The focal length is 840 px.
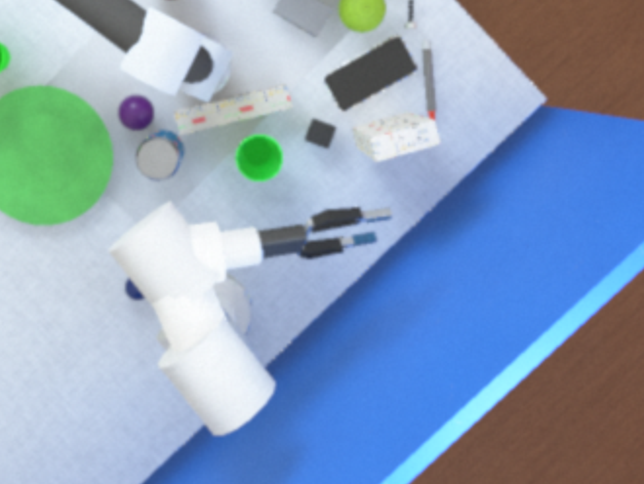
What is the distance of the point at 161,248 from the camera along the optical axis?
3.382ft

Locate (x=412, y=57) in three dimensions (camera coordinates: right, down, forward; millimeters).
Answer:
(143, -292, 1328)

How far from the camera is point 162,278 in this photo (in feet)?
3.405

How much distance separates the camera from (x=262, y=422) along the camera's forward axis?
1338 millimetres

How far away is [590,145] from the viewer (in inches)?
47.24

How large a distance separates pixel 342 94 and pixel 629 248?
21.71 inches

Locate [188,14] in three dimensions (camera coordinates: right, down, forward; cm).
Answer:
(-20.9, -35.6, 128.1)

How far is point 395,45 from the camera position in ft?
4.329

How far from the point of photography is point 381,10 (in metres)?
1.255

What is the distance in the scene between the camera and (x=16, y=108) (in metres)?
1.271

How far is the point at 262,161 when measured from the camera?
1340 millimetres

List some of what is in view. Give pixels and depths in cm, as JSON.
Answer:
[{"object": "phone", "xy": [369, 73], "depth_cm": 132.5}, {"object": "plate", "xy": [41, 155], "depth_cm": 129.9}]
